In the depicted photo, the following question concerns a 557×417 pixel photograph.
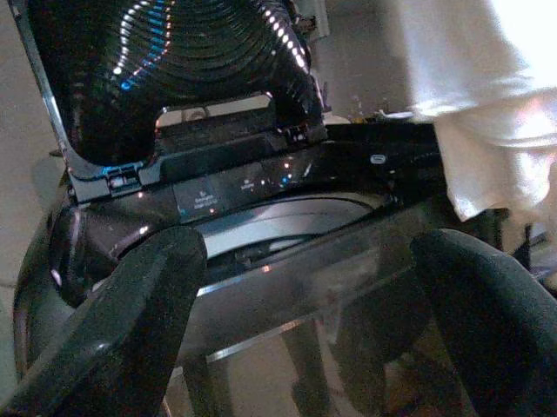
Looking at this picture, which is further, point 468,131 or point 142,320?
point 468,131

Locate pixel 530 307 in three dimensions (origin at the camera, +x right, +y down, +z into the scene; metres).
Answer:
(0.045, 0.018, 0.063)

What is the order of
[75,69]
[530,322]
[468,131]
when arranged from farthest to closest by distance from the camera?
[75,69] → [468,131] → [530,322]

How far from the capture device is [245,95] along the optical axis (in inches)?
24.52

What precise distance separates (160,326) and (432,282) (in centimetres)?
6.7

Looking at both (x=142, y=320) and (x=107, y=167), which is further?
(x=107, y=167)

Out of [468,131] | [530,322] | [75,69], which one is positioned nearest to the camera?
[530,322]

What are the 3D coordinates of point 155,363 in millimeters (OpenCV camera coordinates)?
(-25, 32, 71)

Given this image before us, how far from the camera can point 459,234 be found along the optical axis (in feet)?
0.307

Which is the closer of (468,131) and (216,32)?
(468,131)

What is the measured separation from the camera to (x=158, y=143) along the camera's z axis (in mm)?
621

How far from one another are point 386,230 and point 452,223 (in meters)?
0.070

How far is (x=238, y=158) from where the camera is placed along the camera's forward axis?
0.661 metres

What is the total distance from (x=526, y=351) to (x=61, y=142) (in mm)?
602

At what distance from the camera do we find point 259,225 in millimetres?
680

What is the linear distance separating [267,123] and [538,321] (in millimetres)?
664

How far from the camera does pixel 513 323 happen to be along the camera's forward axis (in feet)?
0.211

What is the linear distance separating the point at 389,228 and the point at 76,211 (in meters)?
0.435

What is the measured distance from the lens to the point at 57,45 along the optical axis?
19.45 inches

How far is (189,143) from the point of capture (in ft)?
2.098

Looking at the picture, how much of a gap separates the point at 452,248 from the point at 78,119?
56.7 cm

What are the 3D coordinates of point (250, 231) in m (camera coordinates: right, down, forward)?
(-0.059, 0.045, 0.675)

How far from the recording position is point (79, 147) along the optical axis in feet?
1.739
